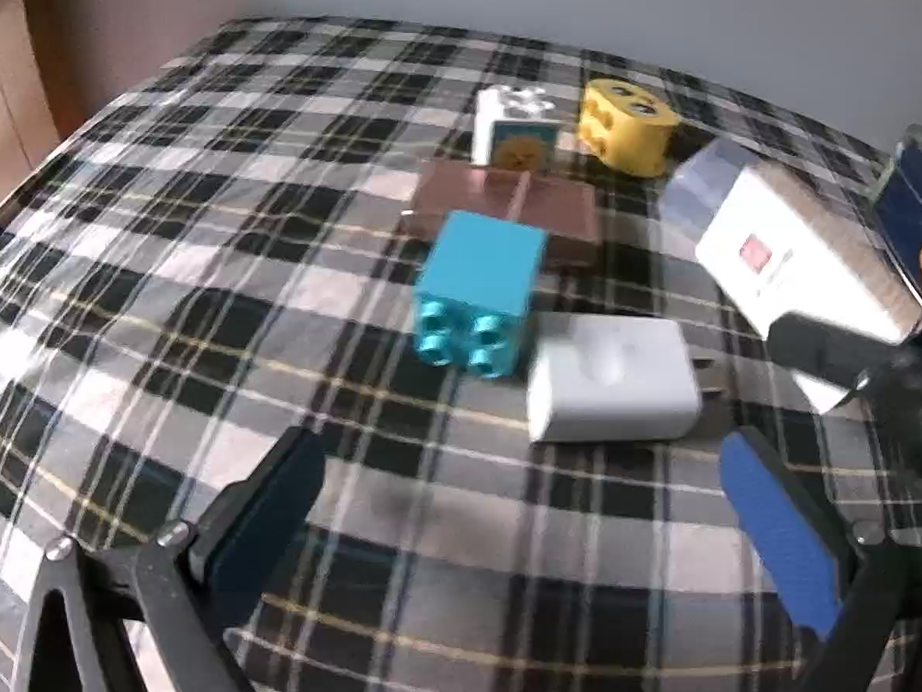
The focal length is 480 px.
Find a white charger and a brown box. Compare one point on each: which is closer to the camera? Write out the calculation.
White charger: at (605, 376), depth ≈ 13.0 cm
Brown box: at (554, 204), depth ≈ 18.7 cm
Comparison: 13.0 < 18.7
Answer: white charger
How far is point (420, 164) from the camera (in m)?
0.223
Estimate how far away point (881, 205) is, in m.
0.260
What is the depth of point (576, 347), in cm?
13.6
